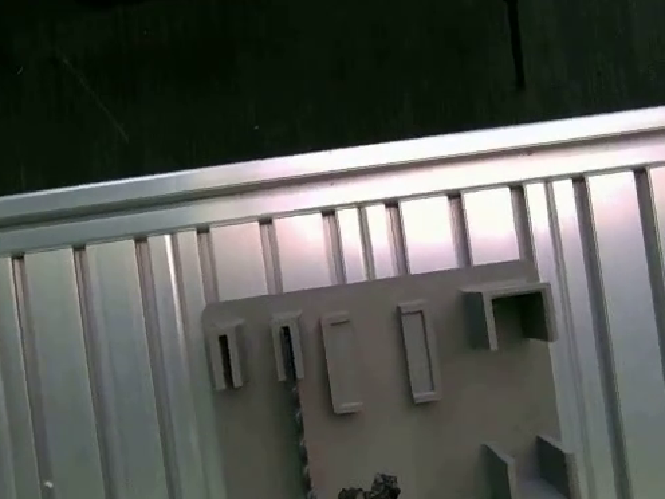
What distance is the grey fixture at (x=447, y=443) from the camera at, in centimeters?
31.8 cm
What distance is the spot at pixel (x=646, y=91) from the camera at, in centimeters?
112.8 cm
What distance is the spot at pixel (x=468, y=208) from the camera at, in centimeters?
33.6 cm
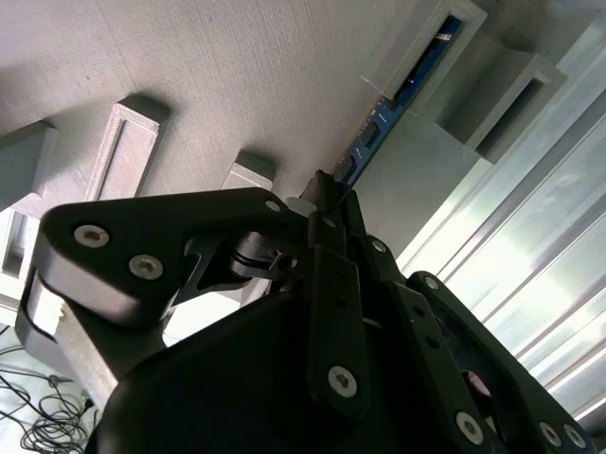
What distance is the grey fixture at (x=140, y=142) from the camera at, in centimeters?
14.2 cm
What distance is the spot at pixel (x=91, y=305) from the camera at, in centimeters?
7.0 cm
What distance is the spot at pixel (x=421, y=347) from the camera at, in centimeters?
8.2 cm
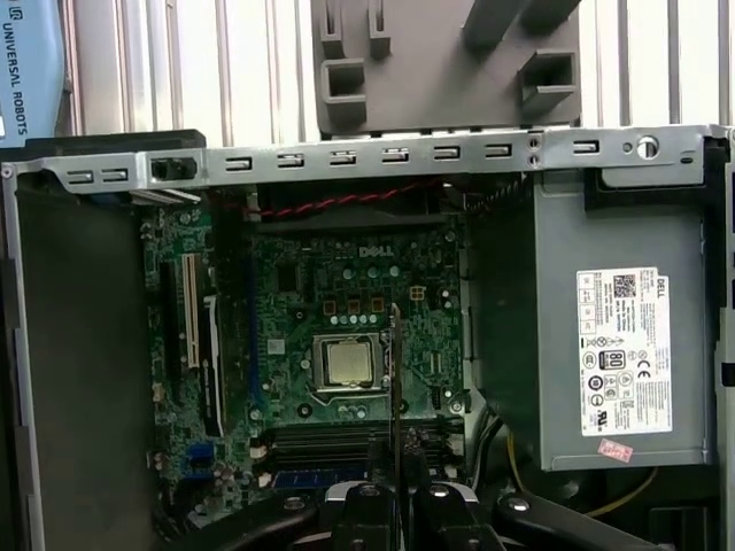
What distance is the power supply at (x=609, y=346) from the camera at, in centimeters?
20.9 cm
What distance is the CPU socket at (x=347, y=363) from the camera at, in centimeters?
34.8 cm
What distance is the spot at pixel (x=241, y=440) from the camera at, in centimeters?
35.6 cm
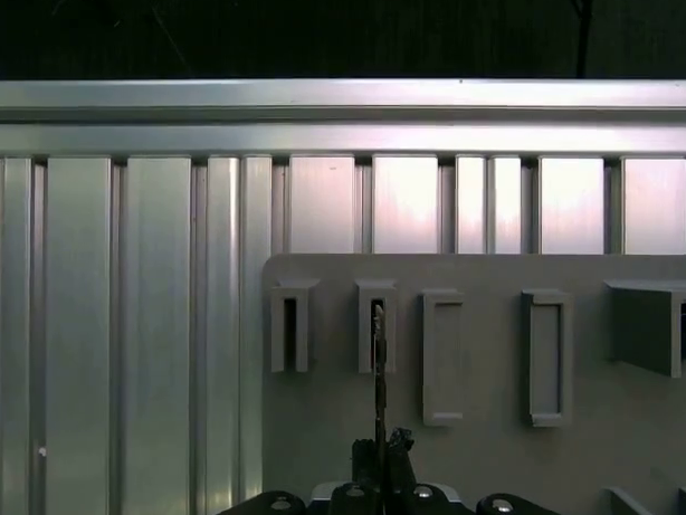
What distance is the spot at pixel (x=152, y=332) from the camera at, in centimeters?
21.1 cm
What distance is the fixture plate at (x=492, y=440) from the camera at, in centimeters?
20.1 cm
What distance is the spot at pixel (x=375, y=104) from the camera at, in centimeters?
21.0 cm
